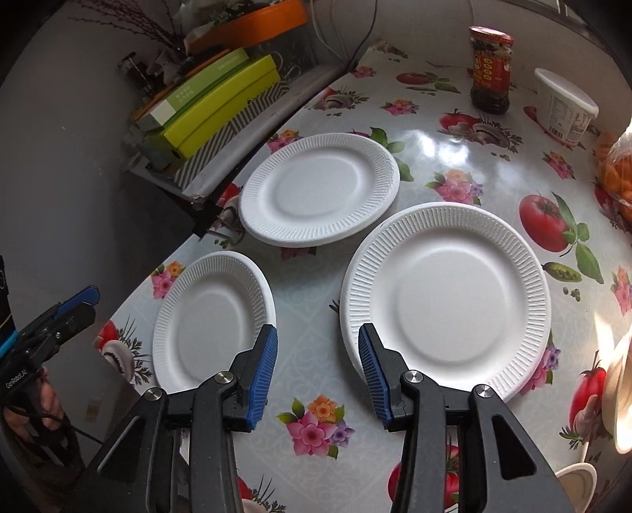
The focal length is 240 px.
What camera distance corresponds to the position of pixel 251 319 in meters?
0.205

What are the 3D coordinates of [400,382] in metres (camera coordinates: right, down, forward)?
(0.030, 0.040, 0.075)

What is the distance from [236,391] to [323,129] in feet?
1.126

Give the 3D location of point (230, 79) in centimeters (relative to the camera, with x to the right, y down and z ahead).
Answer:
(-15.8, -34.8, 32.8)

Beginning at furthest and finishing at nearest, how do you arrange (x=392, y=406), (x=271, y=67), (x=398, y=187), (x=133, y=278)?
(x=133, y=278), (x=271, y=67), (x=398, y=187), (x=392, y=406)

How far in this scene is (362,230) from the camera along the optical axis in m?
0.222

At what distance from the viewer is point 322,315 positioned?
0.200m

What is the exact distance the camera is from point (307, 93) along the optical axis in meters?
0.419

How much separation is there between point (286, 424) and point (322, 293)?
11.7 centimetres

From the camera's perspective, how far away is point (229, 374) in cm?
7.8

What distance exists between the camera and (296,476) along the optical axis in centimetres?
14.4

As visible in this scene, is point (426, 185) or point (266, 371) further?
point (426, 185)

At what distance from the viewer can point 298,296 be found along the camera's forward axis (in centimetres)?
21.4

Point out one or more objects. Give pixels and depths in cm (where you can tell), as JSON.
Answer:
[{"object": "flowered tablecloth", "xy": [454, 130], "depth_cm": 23.9}, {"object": "white lidded tub", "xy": [566, 106]}, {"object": "red-labelled sauce jar", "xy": [490, 71]}]

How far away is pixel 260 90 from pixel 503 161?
1.477 ft

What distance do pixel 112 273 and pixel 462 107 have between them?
4.275 ft

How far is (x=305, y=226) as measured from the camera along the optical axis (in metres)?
0.226

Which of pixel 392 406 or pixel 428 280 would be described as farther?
pixel 428 280
